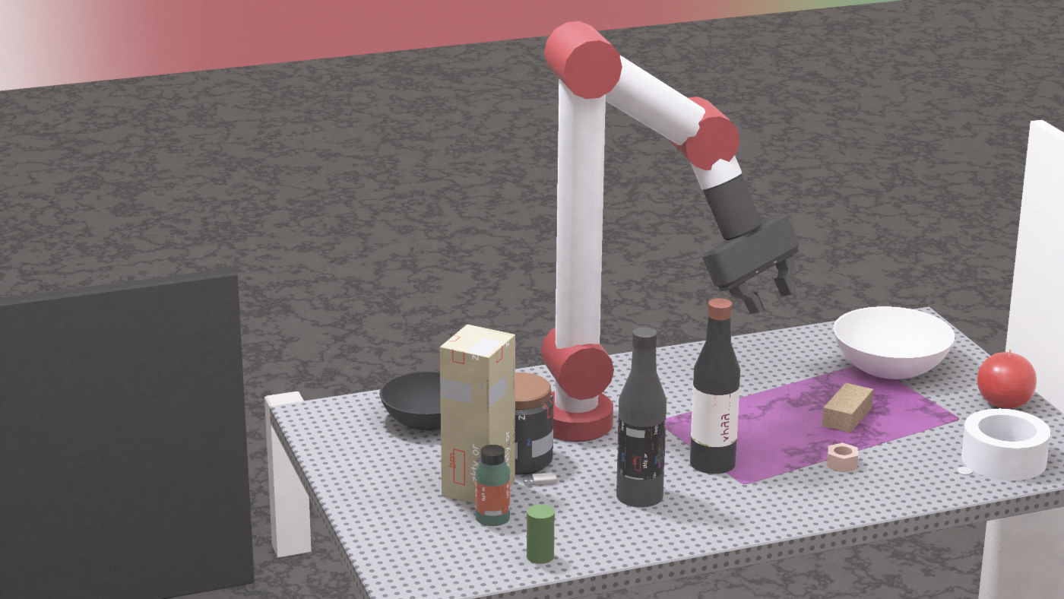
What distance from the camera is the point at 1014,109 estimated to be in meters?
6.875

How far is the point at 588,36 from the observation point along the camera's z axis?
264.5 cm

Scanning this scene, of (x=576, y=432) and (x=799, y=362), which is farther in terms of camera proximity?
(x=799, y=362)

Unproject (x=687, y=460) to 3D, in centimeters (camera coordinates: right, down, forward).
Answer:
(20.5, 21.2, 280.9)

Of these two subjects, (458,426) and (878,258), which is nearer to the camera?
(458,426)

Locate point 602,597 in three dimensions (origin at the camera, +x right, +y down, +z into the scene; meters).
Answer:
(0.139, 0.587, 4.200)

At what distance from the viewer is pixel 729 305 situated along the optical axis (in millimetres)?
2699

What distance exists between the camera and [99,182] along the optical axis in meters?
6.231

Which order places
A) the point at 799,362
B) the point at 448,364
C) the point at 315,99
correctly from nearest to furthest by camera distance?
the point at 448,364
the point at 799,362
the point at 315,99

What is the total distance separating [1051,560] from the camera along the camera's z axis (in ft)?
10.868

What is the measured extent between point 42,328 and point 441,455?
1.415 meters

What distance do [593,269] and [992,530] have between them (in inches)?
41.57

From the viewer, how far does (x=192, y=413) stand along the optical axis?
4.040 meters

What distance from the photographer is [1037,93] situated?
23.016 ft

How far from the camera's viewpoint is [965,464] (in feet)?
9.195

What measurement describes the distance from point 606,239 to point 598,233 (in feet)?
10.172

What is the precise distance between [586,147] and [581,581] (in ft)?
1.808
